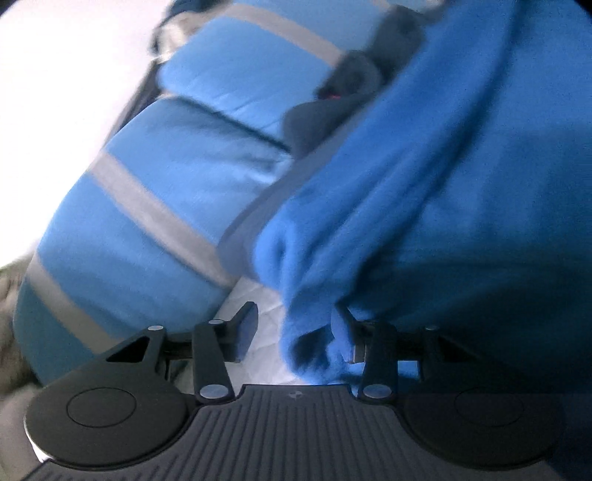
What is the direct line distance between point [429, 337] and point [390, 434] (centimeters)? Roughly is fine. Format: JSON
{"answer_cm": 5}

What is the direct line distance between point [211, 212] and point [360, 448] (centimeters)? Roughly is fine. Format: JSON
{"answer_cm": 34}

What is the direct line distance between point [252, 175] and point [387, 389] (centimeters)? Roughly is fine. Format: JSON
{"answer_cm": 33}

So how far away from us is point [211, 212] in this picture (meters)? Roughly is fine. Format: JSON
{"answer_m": 0.35}

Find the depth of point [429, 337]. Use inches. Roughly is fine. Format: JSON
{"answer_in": 3}

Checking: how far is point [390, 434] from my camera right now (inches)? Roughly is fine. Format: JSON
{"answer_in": 2}

